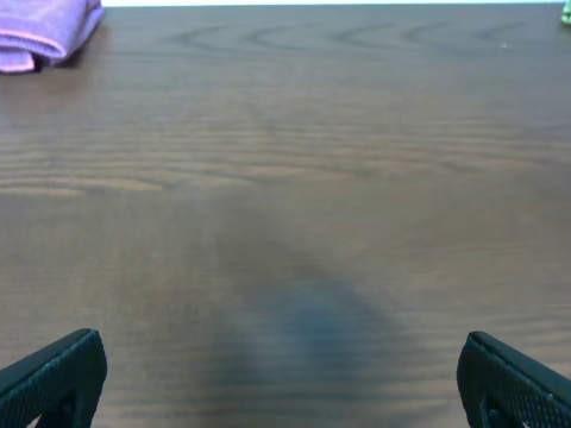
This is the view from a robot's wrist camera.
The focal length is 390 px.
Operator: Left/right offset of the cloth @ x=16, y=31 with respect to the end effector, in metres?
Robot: 0.261 m to the left.
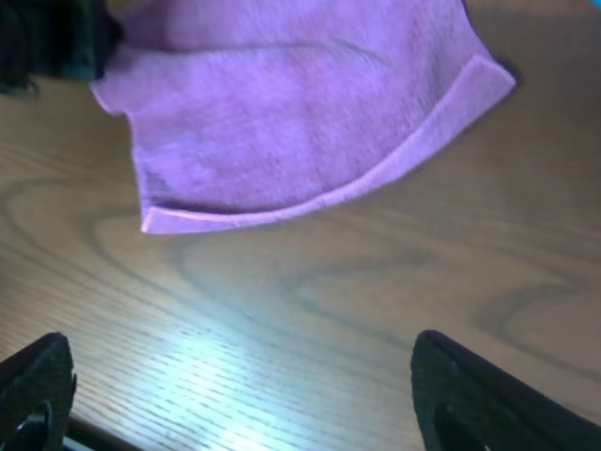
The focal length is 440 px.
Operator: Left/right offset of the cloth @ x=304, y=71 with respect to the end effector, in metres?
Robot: 0.053 m to the right.
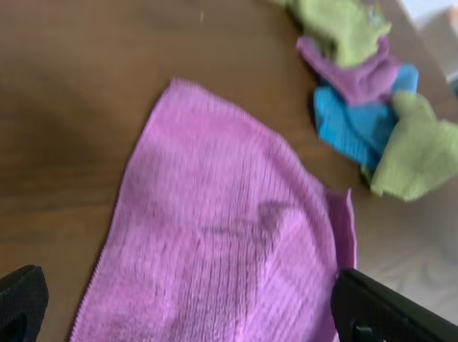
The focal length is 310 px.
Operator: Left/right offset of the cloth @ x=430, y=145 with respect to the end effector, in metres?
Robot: 0.312 m to the right.
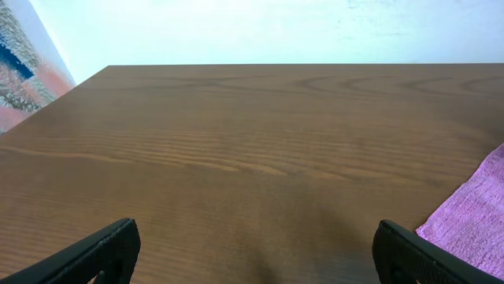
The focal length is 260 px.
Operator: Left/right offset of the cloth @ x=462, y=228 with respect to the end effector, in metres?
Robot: 0.205 m to the right.
